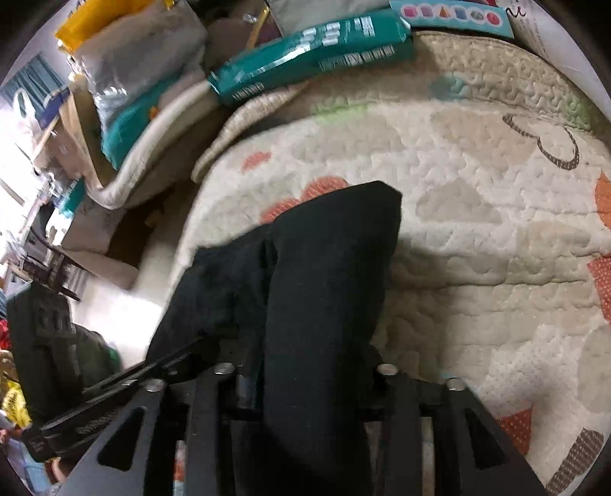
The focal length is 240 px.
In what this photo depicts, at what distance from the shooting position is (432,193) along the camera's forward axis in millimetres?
168

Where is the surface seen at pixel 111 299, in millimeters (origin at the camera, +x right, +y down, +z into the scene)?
(-1077, 206, 990)

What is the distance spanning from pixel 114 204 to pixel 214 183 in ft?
1.438

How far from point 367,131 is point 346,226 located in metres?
0.188

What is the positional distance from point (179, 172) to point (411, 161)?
425mm

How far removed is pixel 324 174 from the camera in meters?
0.221

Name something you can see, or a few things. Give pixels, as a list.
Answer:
- pants (325, 286)

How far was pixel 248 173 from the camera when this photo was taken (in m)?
0.273

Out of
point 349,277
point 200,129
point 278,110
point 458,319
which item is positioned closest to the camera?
point 349,277

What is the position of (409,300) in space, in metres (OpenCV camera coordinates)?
(0.075, 0.026, 0.152)

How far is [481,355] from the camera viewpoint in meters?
0.115

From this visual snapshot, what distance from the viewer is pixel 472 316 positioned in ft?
0.417

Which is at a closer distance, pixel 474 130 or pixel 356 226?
pixel 356 226

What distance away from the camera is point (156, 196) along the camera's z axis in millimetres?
1003

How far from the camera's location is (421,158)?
0.185 metres

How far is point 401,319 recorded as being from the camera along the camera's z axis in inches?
5.87

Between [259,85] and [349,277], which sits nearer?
[349,277]

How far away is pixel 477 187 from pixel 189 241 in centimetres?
32.0
